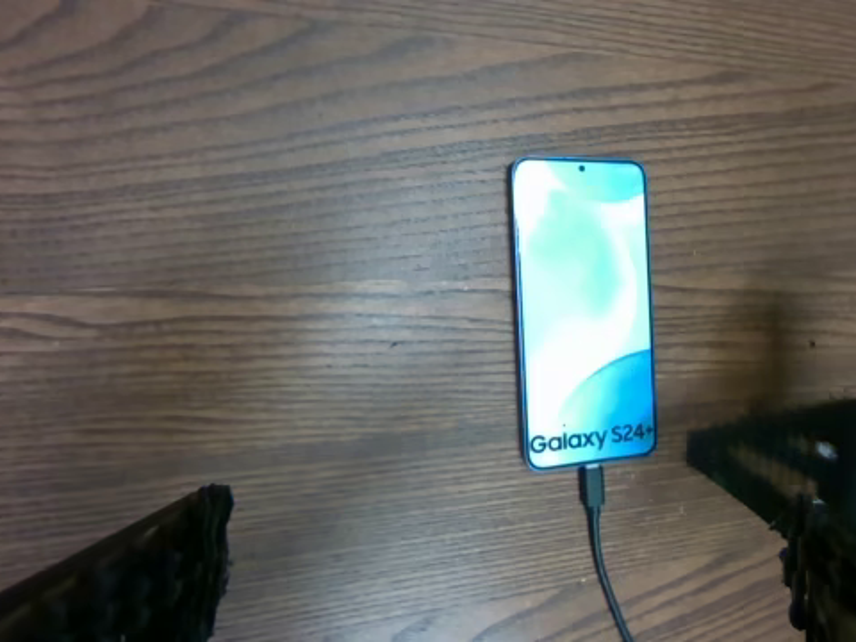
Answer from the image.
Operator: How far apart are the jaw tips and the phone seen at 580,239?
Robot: 8.6 in
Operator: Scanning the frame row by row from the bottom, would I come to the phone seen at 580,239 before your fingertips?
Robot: no
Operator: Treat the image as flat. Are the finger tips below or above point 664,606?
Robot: above
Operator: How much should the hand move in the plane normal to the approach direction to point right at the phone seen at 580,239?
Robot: right by 1.3 in / down by 0.8 in
